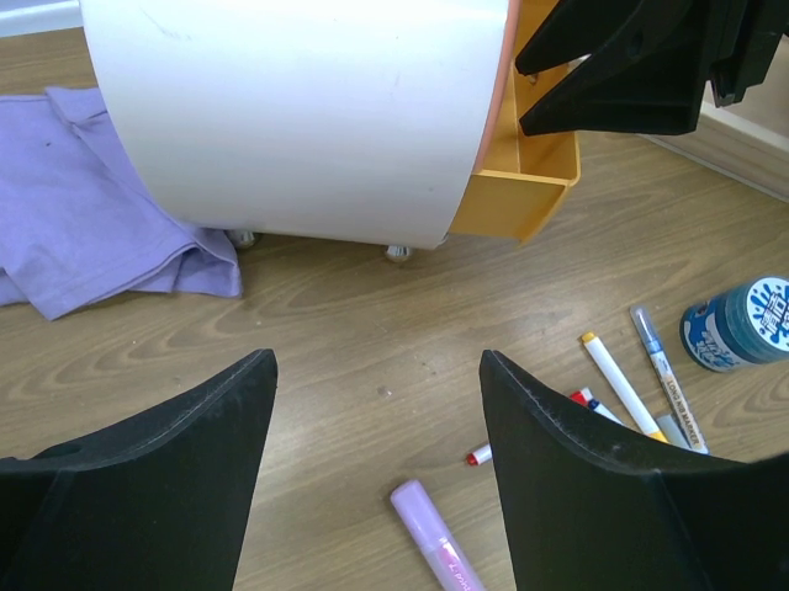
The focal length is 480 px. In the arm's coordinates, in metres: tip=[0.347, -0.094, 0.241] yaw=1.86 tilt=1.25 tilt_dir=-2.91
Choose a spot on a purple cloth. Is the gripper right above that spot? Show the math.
Purple cloth: pixel (86, 237)
Spot straight below the gripper: (344, 436)
Gap right in the picture ≈ -0.190 m
Gap up in the picture ≈ 0.131 m
Picture right, in the arm's axes = (cos(yaw), sin(yaw)) = (cos(1.86), sin(1.86)) = (-0.285, 0.958)
Picture up, in the arm's axes = (-sin(yaw), cos(yaw)) = (-0.958, -0.285)
Move = gap right · picture right + gap up · picture up = -0.190 · (-0.285, 0.958) + 0.131 · (-0.958, -0.285) = (-0.071, -0.219) m
New position = tip + move = (0.347, -0.094) + (-0.071, -0.219) = (0.276, -0.313) m
Length of the move = √((-0.071)² + (-0.219)²) = 0.230 m
Lined up (within 0.02 m)? 0.230 ≥ 0.02, so no
